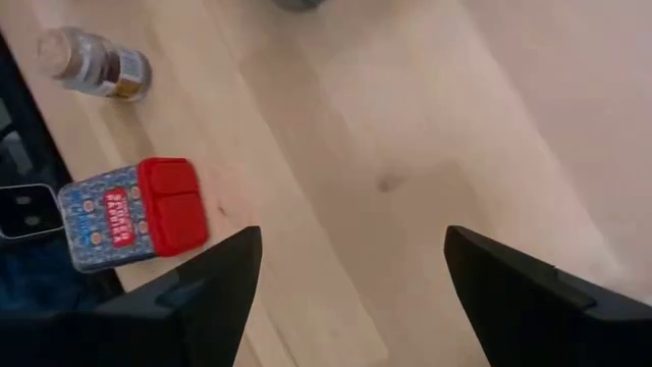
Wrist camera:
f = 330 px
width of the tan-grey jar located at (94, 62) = 0.041 m
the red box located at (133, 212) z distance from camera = 0.217 m
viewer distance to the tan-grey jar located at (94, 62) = 0.214 m
